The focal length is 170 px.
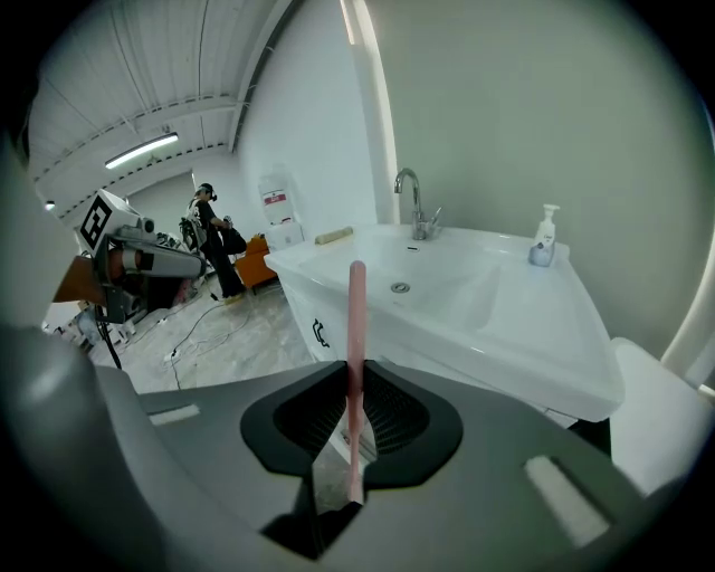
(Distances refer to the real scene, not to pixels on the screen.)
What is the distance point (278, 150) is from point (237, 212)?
2.77 meters

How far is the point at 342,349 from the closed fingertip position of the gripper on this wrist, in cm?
45.9

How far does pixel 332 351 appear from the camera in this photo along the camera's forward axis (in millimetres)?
619

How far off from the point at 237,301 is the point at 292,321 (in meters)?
1.14

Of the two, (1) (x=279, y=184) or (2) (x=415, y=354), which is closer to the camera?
(2) (x=415, y=354)

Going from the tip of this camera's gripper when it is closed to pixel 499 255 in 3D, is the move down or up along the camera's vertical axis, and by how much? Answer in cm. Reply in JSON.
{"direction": "up", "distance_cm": 13.4}

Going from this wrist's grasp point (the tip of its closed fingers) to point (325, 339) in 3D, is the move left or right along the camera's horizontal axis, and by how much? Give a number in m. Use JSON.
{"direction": "left", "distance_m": 0.120}

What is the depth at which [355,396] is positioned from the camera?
0.10m

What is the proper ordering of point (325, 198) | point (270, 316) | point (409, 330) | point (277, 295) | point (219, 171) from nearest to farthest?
point (409, 330)
point (325, 198)
point (270, 316)
point (277, 295)
point (219, 171)

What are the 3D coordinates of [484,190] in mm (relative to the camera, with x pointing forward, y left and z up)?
(543, -504, 366)

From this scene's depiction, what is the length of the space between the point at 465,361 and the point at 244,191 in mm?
4523

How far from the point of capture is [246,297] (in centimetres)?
207.0

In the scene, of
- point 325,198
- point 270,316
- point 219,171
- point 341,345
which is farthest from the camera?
point 219,171

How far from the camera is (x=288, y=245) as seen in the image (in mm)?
1499

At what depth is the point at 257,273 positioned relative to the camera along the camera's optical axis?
6.787ft

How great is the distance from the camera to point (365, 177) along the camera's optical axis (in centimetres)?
74.9

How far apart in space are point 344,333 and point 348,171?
0.81 m

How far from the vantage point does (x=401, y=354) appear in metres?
0.28

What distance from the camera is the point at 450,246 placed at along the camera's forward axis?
1.788ft

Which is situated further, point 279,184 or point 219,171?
point 219,171

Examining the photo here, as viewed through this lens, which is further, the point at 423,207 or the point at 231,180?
the point at 231,180

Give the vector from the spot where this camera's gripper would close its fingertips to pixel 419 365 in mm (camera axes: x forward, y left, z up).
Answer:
(152, -108, -90)

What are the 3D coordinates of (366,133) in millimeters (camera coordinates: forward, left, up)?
(630, -35, 677)

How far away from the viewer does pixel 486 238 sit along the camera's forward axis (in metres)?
0.49

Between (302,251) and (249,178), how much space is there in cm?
284.8

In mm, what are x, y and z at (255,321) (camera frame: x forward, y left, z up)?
(1580, 1086, -420)

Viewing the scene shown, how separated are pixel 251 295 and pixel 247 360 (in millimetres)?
1246
